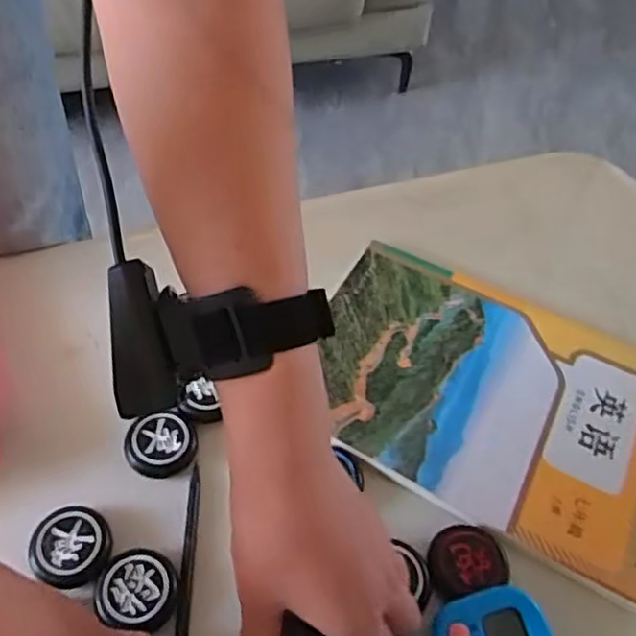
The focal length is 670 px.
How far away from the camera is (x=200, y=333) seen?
0.919 ft

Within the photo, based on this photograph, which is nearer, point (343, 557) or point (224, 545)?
point (343, 557)

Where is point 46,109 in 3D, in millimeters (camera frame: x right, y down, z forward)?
(-194, -149, 467)

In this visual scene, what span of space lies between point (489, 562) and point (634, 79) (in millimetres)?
1615

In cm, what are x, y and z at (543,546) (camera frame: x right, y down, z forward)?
(13.1, 13.3, 40.7)

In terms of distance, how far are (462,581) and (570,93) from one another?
1.50 meters

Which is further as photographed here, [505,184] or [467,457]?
[505,184]

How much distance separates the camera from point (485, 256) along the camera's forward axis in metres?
0.61

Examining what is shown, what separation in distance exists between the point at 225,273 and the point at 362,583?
0.493 feet

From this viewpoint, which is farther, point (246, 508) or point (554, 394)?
point (554, 394)

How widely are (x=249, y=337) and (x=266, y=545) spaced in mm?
90

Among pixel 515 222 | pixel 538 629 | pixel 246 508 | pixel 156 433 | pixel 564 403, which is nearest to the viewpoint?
pixel 246 508

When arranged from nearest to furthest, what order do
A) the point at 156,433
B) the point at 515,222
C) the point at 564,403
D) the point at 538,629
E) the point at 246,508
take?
the point at 246,508
the point at 538,629
the point at 156,433
the point at 564,403
the point at 515,222

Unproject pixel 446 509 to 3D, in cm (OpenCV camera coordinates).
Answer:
(7.8, 11.7, 42.1)

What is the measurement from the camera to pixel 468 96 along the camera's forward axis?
5.022 feet

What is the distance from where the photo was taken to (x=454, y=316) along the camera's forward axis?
20.11 inches

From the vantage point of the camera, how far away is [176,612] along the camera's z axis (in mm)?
369

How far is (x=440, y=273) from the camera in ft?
1.75

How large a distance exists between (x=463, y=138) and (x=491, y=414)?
3.655 feet

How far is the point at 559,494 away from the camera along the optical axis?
42.3cm

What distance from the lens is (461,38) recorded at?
166.7cm

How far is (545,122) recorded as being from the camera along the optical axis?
5.087ft
